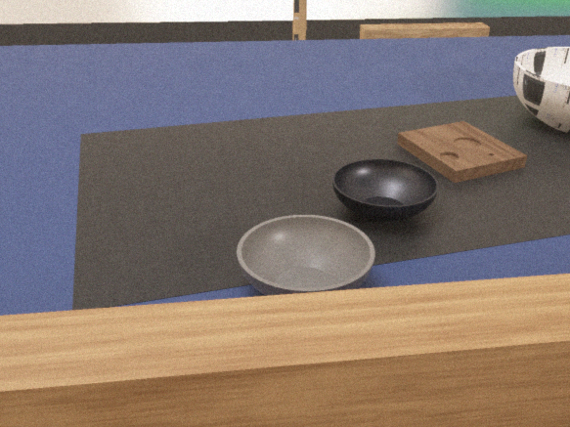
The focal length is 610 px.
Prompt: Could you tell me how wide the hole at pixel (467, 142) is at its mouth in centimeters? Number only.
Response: 3.0

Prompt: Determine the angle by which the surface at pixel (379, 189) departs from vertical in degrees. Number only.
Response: 58

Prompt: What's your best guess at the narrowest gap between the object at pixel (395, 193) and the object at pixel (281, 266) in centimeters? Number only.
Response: 4.3

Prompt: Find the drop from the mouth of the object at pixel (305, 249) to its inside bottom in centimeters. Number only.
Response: 3.3

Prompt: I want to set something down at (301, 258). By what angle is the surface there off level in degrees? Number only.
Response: 36

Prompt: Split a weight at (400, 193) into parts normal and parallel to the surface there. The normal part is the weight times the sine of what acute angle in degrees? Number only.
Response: 59

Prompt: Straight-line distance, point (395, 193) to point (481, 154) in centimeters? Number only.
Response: 12.9

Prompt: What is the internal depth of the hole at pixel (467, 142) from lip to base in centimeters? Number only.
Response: 0.3

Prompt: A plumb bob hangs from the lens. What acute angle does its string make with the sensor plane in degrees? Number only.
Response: 30

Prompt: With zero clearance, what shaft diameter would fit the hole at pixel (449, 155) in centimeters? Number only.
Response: 2.1

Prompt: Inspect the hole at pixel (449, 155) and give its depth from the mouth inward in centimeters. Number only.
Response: 0.4

